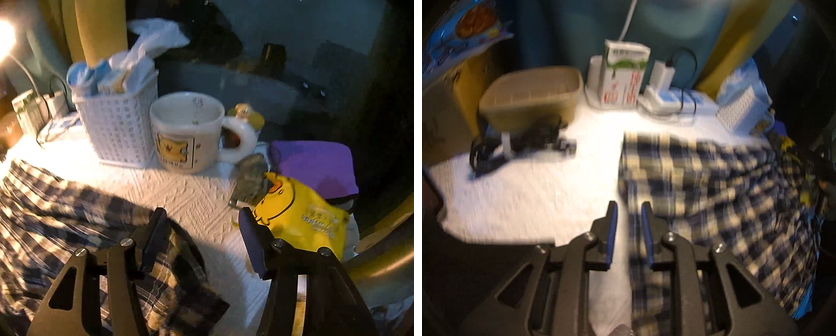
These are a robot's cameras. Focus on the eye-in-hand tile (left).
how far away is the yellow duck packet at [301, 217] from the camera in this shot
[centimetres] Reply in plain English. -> The depth of the yellow duck packet at [301, 217] is 12.9 centimetres.
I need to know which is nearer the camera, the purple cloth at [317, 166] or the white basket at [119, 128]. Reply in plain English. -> Of the purple cloth at [317, 166] and the white basket at [119, 128], nearest the camera position is the white basket.
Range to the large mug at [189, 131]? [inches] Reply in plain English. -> The depth of the large mug at [189, 131] is 7.1 inches.
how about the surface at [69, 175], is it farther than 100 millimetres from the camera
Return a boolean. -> true
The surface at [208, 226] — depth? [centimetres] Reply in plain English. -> The estimated depth of the surface at [208, 226] from the camera is 18.3 centimetres.
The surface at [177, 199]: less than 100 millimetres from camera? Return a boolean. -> false
